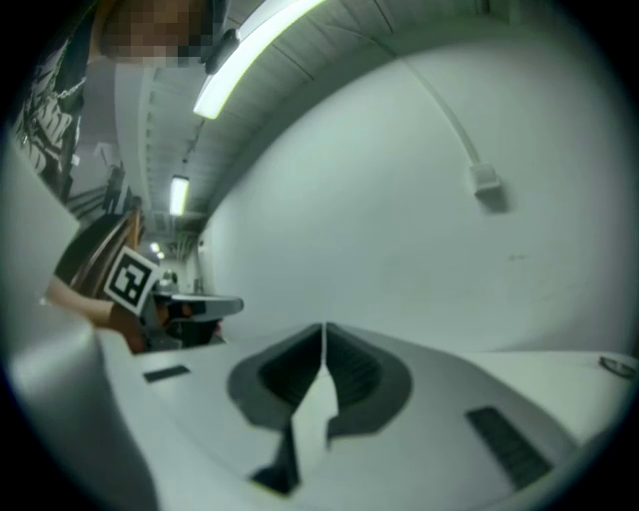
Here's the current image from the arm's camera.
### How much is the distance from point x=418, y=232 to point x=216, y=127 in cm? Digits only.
193.7

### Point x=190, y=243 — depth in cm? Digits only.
374.8

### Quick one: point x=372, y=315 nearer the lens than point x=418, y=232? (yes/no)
no

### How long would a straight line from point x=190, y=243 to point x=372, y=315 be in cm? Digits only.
533.5

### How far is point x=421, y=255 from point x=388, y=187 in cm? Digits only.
28.2

